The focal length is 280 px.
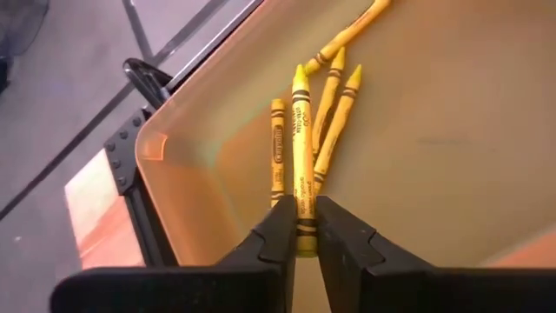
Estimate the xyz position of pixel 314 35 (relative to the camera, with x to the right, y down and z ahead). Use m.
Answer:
(0.024, -0.087, 0.197)

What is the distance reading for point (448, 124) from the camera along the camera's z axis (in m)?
0.167

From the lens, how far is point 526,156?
0.149 meters

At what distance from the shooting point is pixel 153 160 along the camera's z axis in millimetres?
187

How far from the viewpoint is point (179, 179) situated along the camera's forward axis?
193mm

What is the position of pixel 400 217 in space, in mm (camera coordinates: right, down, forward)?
(73, 36, 171)

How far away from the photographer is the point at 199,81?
18.3 centimetres

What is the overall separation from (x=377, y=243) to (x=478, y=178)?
12.5cm

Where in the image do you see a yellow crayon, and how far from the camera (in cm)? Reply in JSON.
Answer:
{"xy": [301, 156], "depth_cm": 11.0}

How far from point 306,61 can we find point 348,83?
3.8cm

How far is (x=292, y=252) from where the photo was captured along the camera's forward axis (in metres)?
0.073

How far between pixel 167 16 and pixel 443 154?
1.759 m

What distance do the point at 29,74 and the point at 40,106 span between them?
360 millimetres

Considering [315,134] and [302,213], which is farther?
[315,134]

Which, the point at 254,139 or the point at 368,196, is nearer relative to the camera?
the point at 368,196

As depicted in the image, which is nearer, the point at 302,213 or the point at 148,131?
the point at 302,213

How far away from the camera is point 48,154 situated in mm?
1886

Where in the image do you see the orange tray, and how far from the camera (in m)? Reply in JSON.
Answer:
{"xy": [452, 130], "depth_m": 0.166}

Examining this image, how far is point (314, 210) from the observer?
0.100 metres
